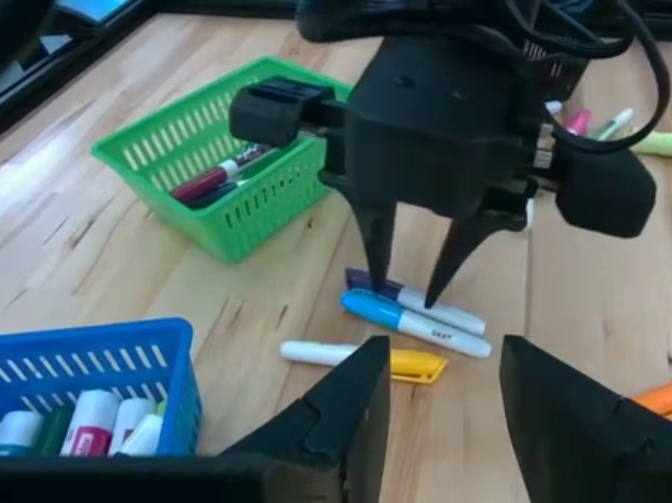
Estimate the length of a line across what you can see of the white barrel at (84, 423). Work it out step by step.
Real size ≈ 1.8 cm
Endpoints: (70, 420), (110, 429)
Size in the image = √((110 - 70)² + (429 - 420)²) = 41 px
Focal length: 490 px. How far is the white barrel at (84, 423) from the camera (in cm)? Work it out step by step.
Distance from the camera = focal length · real size / size in the image = 490 · 1.8 / 41 = 21.5 cm
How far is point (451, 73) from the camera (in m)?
0.161
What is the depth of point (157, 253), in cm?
31.9
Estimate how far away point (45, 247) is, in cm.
32.5
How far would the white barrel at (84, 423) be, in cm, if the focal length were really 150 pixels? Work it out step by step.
Distance from the camera = focal length · real size / size in the image = 150 · 1.8 / 41 = 6.6 cm
